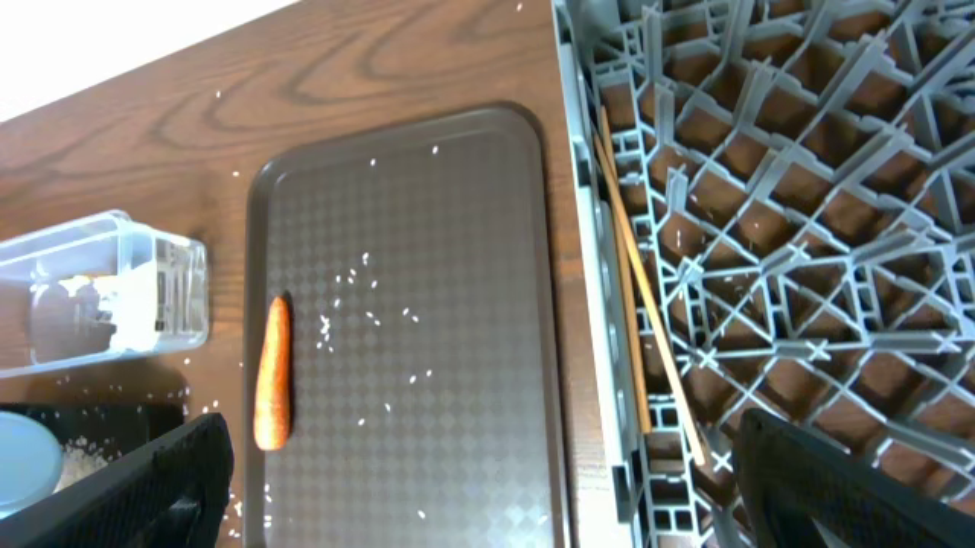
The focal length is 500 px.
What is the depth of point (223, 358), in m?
0.498
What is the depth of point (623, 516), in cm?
26.6
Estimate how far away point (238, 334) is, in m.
0.496
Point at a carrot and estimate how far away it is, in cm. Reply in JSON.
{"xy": [271, 401], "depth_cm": 44.2}
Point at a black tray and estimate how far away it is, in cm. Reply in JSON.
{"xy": [418, 195], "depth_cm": 44.2}
